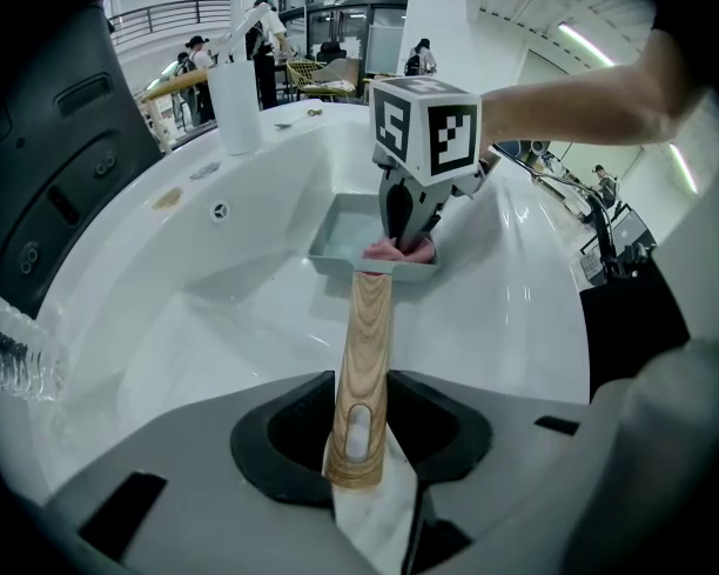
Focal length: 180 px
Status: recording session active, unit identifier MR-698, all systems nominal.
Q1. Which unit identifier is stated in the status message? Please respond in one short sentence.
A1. The unit identifier is MR-698.

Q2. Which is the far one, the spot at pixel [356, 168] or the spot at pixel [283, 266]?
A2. the spot at pixel [356, 168]

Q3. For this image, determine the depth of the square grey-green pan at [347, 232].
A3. about 0.307 metres

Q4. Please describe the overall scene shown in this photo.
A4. The photo is a wide-angle view over a large white basin, in which a square pan is being attended to by two grippers. One gripper is in the foreground, and another, bearing a cube with black-and-white markers, reaches in beside a person's arm. Several people, some chairs and bright ceiling lights are visible in the background.

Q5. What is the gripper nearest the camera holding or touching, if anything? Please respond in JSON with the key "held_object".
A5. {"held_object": "wood-patterned handle of a pan"}

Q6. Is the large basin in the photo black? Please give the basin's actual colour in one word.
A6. White

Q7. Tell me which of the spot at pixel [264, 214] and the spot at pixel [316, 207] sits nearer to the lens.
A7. the spot at pixel [264, 214]

